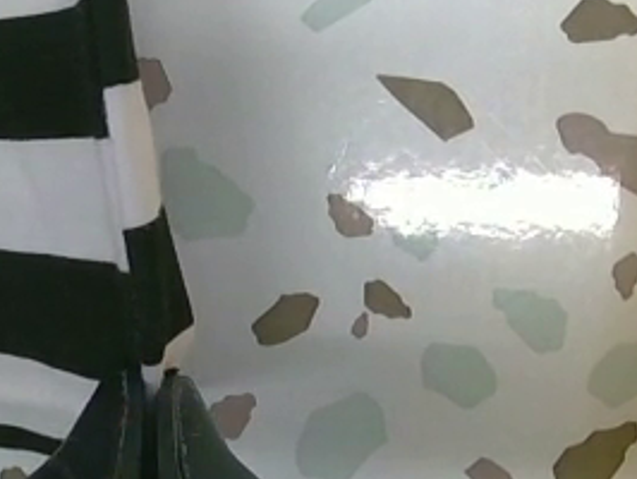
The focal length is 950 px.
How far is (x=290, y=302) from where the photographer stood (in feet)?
0.60

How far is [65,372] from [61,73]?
0.185 feet

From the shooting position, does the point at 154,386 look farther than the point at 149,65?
No

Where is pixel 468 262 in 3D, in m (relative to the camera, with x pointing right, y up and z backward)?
(0.027, -0.004, -0.182)

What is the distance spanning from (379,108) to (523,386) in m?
0.06

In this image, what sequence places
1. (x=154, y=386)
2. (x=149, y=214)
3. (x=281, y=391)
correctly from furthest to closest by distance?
(x=281, y=391)
(x=149, y=214)
(x=154, y=386)

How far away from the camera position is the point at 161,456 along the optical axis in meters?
0.11

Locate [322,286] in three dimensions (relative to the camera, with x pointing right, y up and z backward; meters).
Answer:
(0.000, -0.009, -0.181)

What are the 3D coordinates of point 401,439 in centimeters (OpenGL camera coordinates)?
(1.6, -4.0, -19.1)

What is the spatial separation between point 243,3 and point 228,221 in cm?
3.9

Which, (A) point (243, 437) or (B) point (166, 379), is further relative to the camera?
(A) point (243, 437)

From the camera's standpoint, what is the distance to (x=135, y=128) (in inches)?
6.44

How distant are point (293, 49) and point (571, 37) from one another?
48 millimetres

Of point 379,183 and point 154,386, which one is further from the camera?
point 379,183

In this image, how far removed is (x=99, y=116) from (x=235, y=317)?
0.153 feet

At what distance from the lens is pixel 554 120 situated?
0.579 feet

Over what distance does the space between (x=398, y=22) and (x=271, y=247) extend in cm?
4.6

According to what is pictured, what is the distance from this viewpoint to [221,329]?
0.597ft

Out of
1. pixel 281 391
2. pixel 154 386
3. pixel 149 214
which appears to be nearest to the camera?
pixel 154 386

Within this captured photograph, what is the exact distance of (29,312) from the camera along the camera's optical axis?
0.17 m

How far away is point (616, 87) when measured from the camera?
0.18 metres

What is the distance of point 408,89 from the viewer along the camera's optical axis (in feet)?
0.57

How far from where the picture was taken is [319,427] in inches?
7.45
